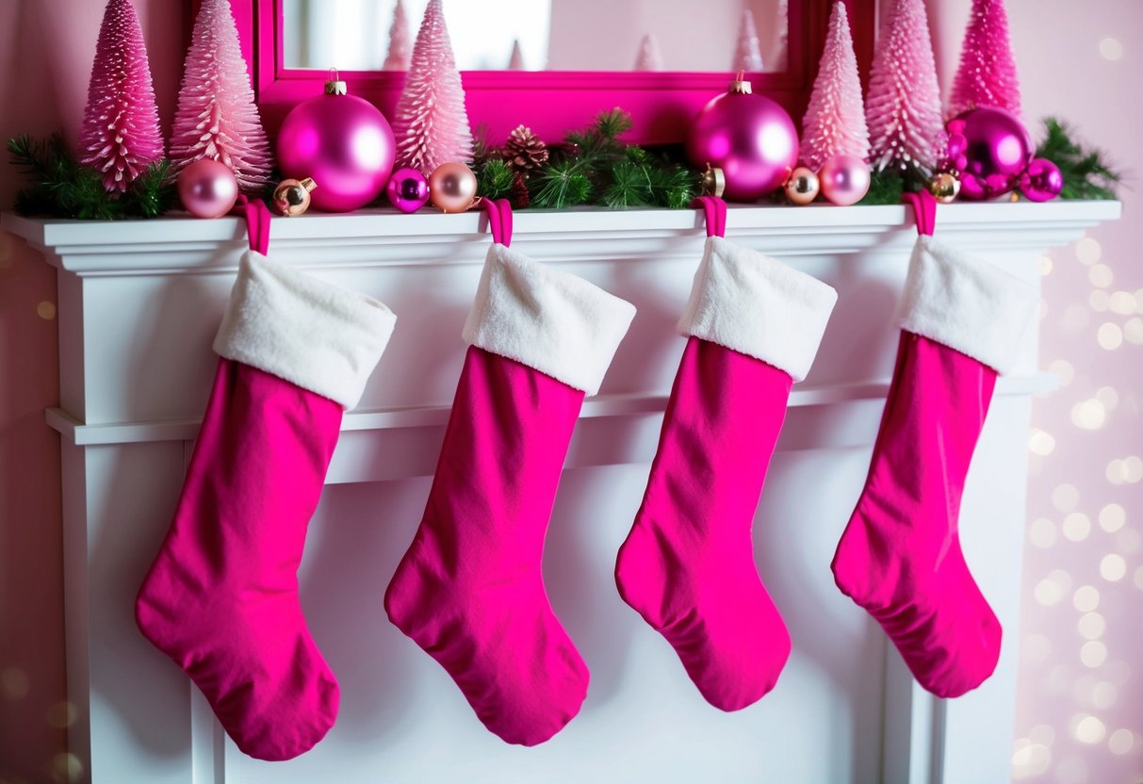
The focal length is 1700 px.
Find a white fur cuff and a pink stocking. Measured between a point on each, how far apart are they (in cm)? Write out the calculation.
White fur cuff: at (303, 328), depth ≈ 142.8 cm
Pink stocking: at (263, 504), depth ≈ 143.8 cm
Offset in the image plane ≈ 15.2 cm
Depth offset = 143.8 − 142.8 = 1.0 cm
Distance = √(offset in the image plane² + depth offset²) = √(15.2² + 1.0²) = 15.2 cm
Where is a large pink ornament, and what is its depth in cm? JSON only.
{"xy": [337, 149], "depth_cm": 145.6}
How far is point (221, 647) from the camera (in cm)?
144.1
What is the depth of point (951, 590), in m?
1.69
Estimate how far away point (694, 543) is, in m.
1.59
